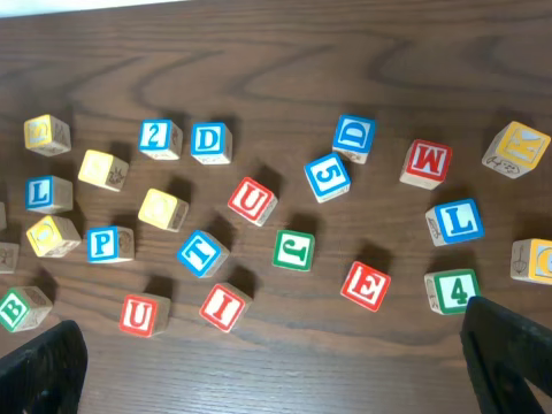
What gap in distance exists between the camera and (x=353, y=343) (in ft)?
1.03

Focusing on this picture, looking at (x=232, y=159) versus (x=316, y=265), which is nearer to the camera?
(x=316, y=265)

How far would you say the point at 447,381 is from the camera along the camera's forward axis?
30.0cm

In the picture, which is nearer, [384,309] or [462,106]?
[384,309]

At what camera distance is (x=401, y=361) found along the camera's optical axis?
12.10 inches

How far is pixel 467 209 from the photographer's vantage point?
11.46 inches

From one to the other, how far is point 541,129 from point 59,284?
0.47m

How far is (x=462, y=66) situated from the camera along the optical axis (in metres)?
0.34

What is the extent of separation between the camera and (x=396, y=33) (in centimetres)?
35.7

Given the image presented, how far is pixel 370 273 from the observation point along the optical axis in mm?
293

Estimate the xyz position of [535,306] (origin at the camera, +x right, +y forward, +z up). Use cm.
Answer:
(20.4, 30.1, -7.9)

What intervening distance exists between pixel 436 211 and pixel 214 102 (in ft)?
0.75

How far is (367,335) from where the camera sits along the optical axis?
12.38 inches

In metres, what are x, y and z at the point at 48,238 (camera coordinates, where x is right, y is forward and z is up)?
(-0.213, 0.340, -0.030)

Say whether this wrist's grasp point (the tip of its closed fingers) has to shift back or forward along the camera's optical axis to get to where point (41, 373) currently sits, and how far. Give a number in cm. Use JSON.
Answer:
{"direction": "back", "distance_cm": 1.8}

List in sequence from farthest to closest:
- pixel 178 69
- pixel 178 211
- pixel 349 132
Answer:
pixel 178 69, pixel 178 211, pixel 349 132

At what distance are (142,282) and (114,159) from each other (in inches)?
4.72

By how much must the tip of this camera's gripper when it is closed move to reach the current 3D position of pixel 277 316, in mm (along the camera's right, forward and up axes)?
(5, 232, -62)

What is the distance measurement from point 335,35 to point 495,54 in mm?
145

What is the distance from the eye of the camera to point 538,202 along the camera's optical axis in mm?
314

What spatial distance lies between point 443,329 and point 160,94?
1.126ft

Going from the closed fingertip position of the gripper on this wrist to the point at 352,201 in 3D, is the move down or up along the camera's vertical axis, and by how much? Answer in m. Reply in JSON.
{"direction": "up", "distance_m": 0.039}

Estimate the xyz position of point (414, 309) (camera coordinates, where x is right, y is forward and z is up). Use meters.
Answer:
(0.114, 0.313, -0.085)

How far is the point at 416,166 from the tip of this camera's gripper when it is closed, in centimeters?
24.7

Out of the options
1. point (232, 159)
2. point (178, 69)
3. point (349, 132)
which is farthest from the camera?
point (178, 69)

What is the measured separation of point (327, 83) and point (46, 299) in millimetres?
347

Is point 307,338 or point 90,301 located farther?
point 90,301
